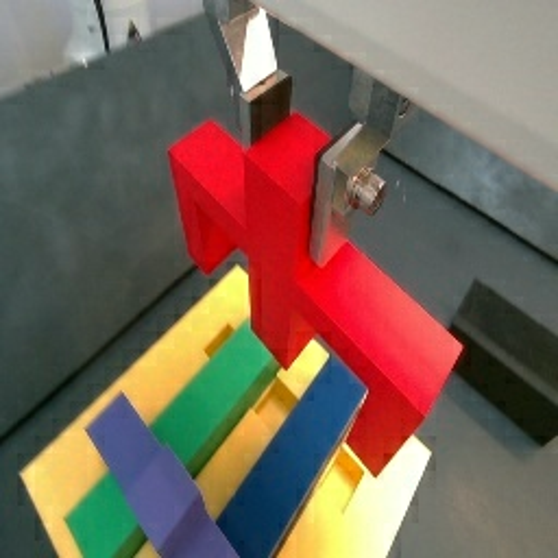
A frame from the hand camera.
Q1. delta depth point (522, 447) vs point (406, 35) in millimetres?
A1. ~280mm.

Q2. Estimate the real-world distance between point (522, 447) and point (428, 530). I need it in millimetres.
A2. ~129mm.

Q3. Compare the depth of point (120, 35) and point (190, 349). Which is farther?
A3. Point (120, 35).

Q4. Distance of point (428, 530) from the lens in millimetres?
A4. ~301mm.

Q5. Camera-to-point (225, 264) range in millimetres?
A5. ~450mm.

